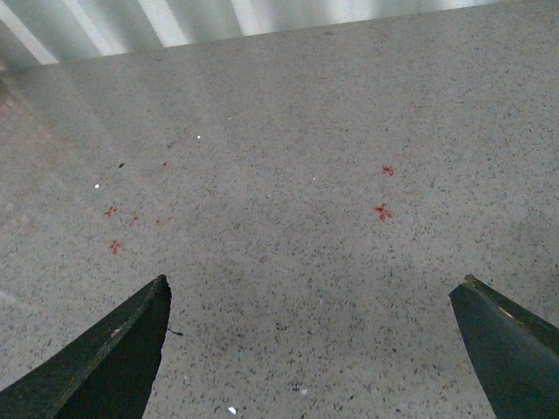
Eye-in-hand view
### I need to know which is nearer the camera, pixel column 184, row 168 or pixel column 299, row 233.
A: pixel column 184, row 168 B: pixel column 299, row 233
B: pixel column 299, row 233

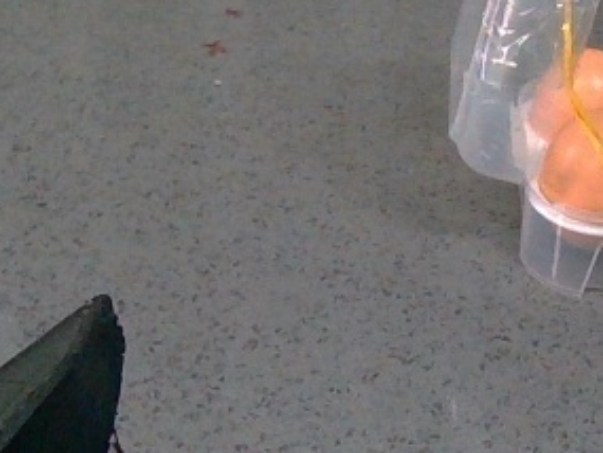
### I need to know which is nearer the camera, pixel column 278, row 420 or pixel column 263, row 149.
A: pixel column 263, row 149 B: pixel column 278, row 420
B: pixel column 278, row 420

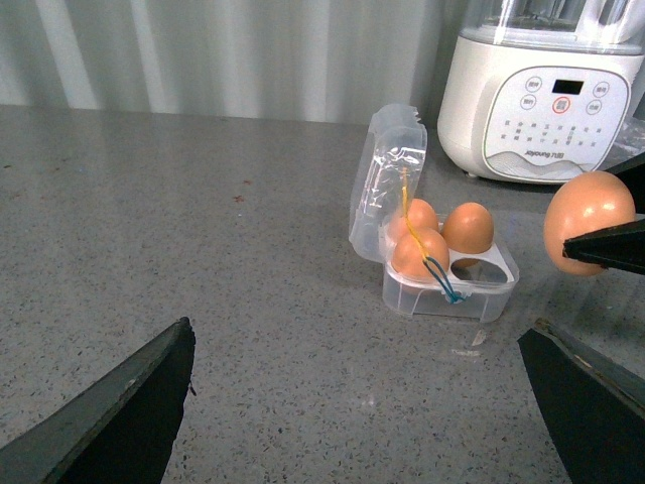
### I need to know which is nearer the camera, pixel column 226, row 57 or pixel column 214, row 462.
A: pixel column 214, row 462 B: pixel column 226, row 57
A: pixel column 214, row 462

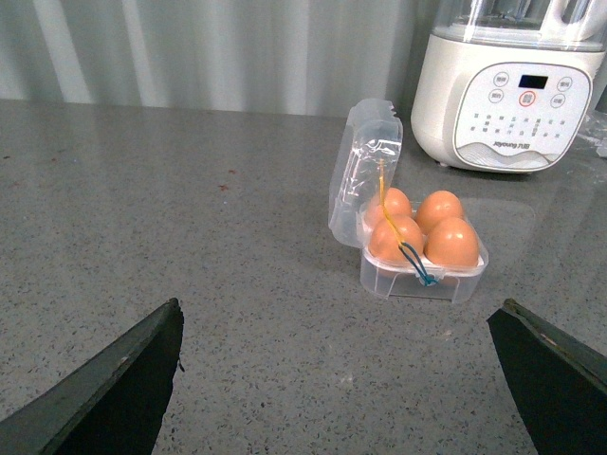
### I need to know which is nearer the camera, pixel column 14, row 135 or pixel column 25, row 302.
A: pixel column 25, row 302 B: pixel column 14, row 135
A: pixel column 25, row 302

